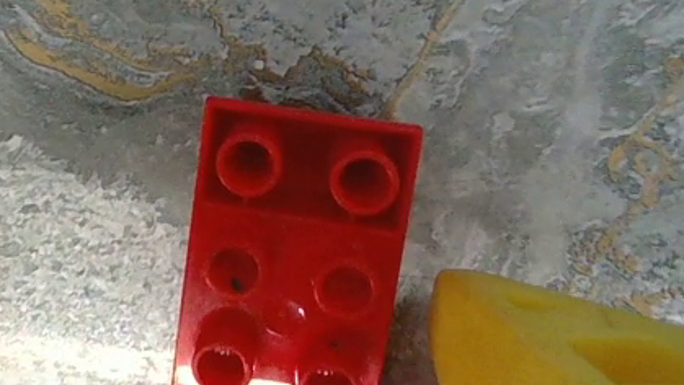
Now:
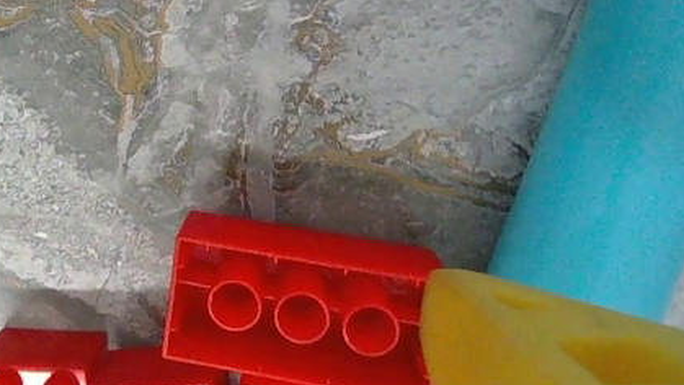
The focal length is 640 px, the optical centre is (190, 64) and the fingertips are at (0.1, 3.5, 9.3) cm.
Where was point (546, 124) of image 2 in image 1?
out of view
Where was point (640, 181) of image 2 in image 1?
out of view
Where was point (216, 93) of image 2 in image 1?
[462, 231]
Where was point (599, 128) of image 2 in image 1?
out of view
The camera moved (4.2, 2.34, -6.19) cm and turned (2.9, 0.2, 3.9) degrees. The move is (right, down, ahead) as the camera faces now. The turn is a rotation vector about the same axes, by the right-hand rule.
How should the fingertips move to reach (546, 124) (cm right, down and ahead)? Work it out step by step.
In image 1: out of view, so can't triangulate
Depth ≈ 14.8 cm
Right of the camera = (x − centre x) × depth / focal length = (546 − 190) × 14.8 / 640 = 8.2 cm
Down from the camera = (y − centre y) × depth / focal length = (124 − 64) × 14.8 / 640 = 1.4 cm
From the fingertips = (right, down, depth) − fingertips = (8.2, 1.4, 14.8) − (0.1, 3.5, 9.3) = (8.1, -2.1, 5.5) cm
Between the fingers? no
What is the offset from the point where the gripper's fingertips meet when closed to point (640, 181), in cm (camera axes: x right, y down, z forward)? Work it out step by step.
In image 1: out of view, so can't triangulate
Depth ≈ 12.9 cm
Right of the camera = (x − centre x) × depth / focal length = (640 − 190) × 12.9 / 640 = 9.1 cm
Down from the camera = (y − centre y) × depth / focal length = (181 − 64) × 12.9 / 640 = 2.4 cm
From the fingertips = (right, down, depth) − fingertips = (9.1, 2.4, 12.9) − (0.1, 3.5, 9.3) = (9.0, -1.1, 3.6) cm
Between the fingers? no
